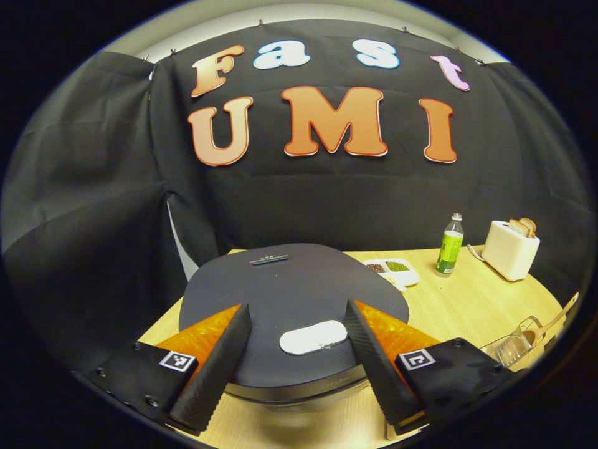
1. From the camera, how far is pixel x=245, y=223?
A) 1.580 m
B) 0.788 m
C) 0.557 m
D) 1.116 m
B) 0.788 m
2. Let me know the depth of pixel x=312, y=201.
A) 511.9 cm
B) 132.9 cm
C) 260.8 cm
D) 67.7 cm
D) 67.7 cm
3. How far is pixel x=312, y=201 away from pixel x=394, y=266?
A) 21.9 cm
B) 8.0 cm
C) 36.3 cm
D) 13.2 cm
C) 36.3 cm
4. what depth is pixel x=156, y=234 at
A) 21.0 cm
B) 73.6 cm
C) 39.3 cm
B) 73.6 cm
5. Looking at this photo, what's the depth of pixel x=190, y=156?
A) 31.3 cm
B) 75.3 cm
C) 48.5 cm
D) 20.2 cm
B) 75.3 cm
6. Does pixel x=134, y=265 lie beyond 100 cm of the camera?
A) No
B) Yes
A) No
